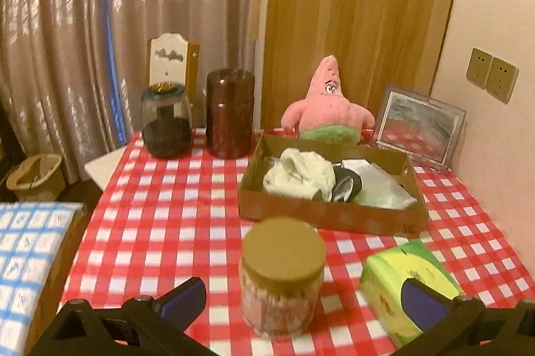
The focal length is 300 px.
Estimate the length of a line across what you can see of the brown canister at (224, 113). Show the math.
True size ≈ 10.5 cm
Edge pixels: (206, 113), (253, 114)
Size in the image = √((253 - 206)² + (114 - 113)²) = 47 px
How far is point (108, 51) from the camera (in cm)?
121.6
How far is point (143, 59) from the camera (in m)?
1.32
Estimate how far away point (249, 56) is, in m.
1.42
